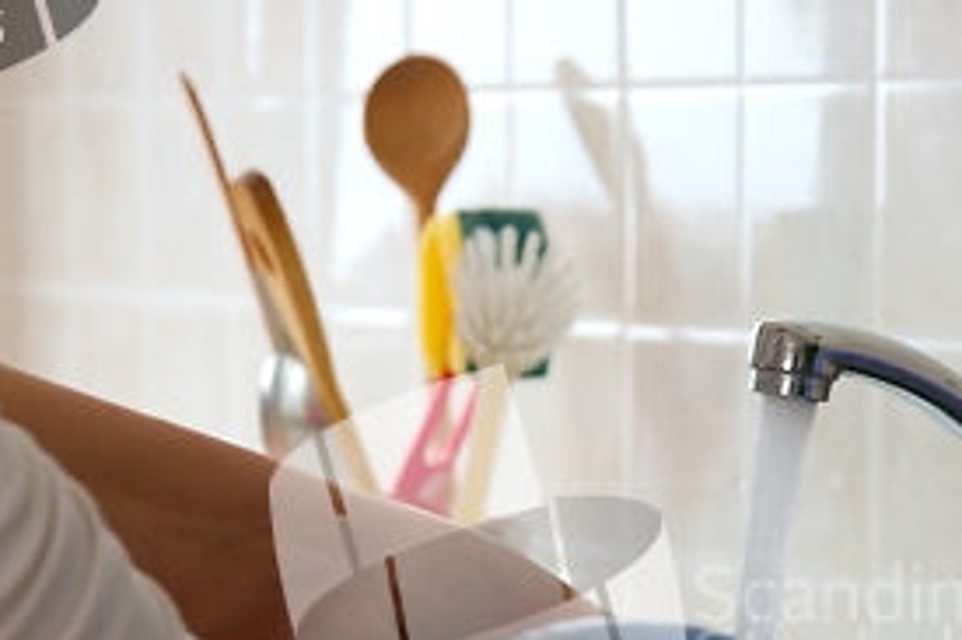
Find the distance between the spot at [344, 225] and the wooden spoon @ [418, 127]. around 0.4ft
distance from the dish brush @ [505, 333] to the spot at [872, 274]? around 0.6ft
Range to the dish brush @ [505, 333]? around 5.2ft
